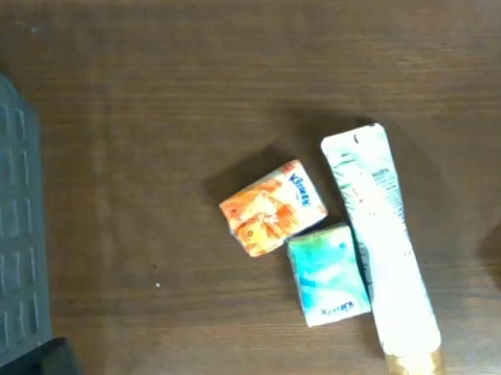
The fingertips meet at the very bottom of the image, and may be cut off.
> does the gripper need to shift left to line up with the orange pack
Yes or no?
Yes.
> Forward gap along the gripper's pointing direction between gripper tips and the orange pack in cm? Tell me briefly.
26.1 cm from the fingertips.
